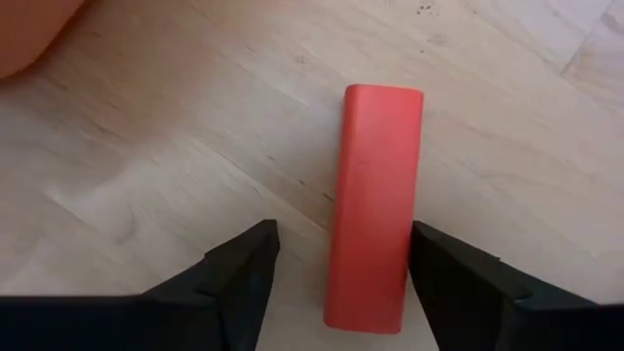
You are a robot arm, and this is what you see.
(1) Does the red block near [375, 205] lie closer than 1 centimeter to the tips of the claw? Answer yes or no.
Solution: no
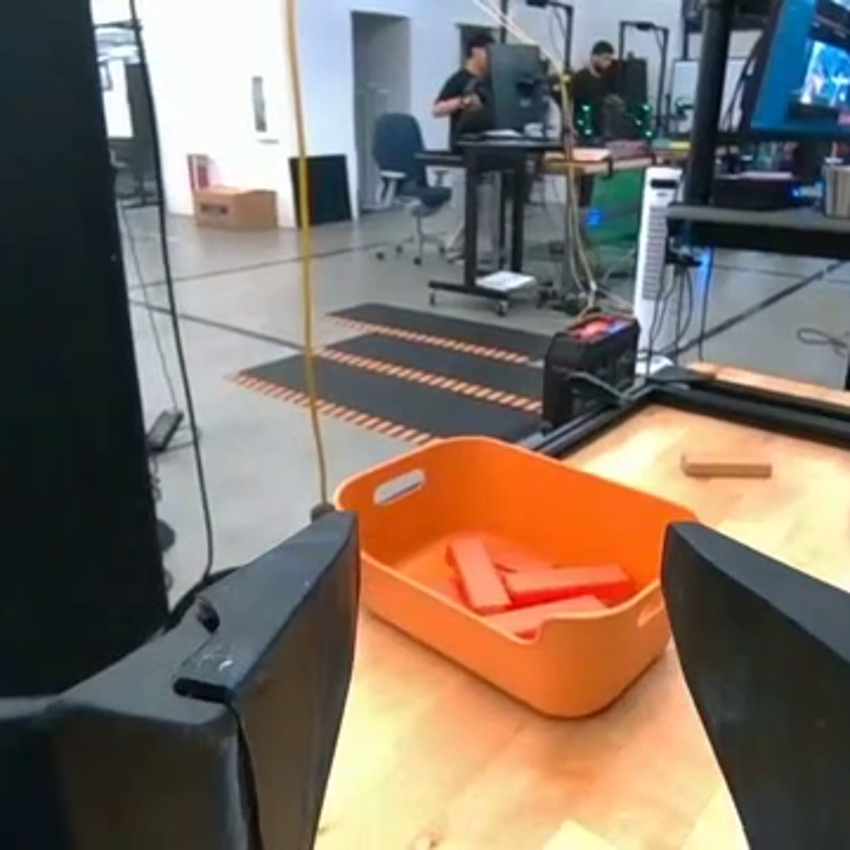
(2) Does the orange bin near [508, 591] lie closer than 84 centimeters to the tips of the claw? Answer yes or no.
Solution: yes
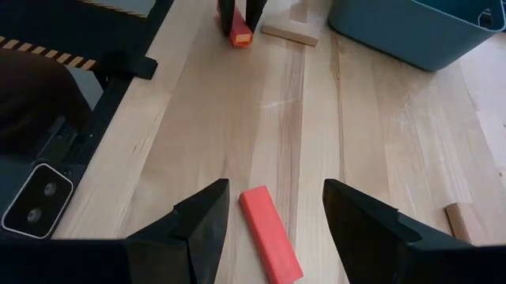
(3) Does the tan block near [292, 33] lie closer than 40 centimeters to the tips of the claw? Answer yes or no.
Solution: yes
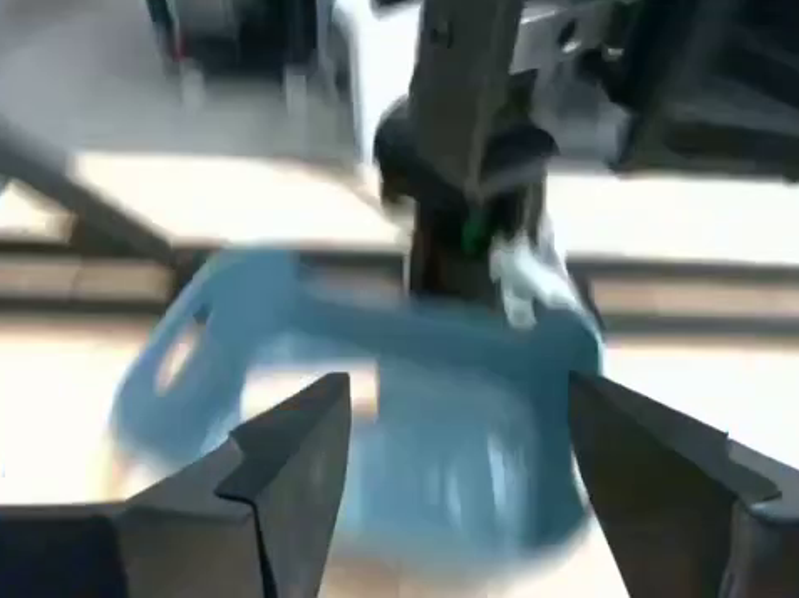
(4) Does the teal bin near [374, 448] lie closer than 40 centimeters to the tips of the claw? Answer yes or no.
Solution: yes
